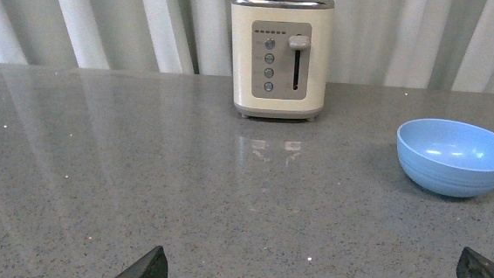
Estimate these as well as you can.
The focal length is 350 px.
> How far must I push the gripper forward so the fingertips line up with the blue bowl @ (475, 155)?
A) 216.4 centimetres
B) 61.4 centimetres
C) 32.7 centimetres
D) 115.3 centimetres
C) 32.7 centimetres
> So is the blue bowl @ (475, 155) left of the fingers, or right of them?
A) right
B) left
A) right
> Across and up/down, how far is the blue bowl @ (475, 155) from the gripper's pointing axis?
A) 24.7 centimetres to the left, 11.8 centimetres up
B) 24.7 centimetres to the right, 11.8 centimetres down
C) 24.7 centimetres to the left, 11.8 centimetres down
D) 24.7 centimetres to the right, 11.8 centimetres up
B) 24.7 centimetres to the right, 11.8 centimetres down
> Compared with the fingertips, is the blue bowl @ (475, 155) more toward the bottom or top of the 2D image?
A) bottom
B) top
B) top
